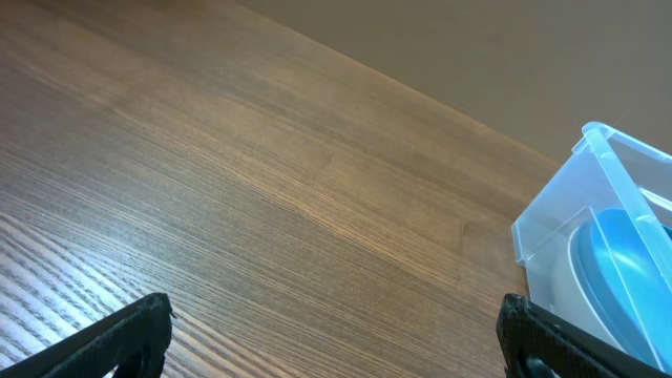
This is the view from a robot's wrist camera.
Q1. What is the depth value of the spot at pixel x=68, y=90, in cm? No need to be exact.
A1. roughly 32 centimeters

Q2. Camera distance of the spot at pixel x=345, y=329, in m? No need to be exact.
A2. roughly 0.25 meters

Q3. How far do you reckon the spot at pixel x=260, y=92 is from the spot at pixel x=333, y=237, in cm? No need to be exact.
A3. roughly 22 centimeters

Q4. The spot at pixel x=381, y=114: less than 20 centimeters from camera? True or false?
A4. false

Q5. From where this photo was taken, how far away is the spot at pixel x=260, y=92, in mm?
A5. roughly 423 millimeters

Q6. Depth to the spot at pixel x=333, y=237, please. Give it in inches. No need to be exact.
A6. roughly 12 inches

